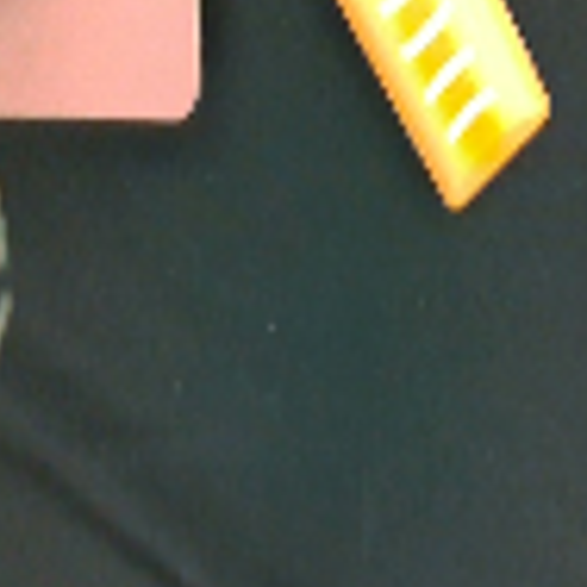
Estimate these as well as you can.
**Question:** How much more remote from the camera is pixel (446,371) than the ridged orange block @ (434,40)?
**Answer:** Pixel (446,371) is farther by 2.4 inches.

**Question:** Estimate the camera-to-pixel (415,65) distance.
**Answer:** The depth is 10.5 inches.

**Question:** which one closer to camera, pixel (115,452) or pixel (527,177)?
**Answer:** Going with pixel (527,177).

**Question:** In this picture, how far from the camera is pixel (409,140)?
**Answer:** Somewhere near 11.6 inches.

